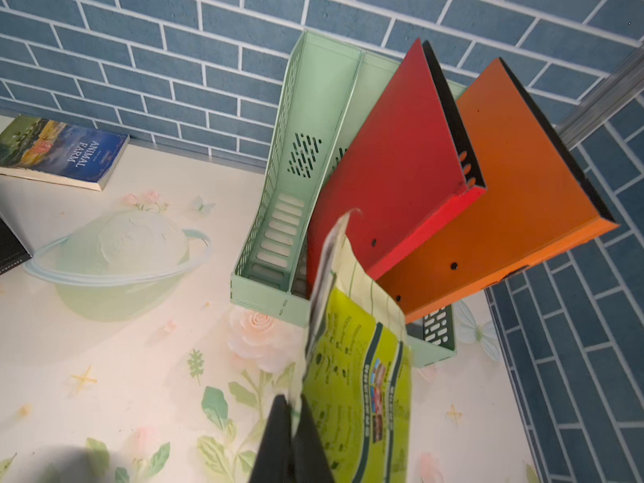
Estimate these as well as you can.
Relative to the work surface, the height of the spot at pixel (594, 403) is 2.7 in.
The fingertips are 13.0 in off the work surface.
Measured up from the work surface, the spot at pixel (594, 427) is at 2.2 in.
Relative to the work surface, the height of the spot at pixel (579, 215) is 12.8 in.
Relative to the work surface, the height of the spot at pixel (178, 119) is 2.3 in.
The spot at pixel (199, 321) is 0.0 in above the work surface.
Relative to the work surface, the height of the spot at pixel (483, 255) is 10.0 in.
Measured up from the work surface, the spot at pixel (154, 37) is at 7.7 in.
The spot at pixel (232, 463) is 0.0 in above the work surface.
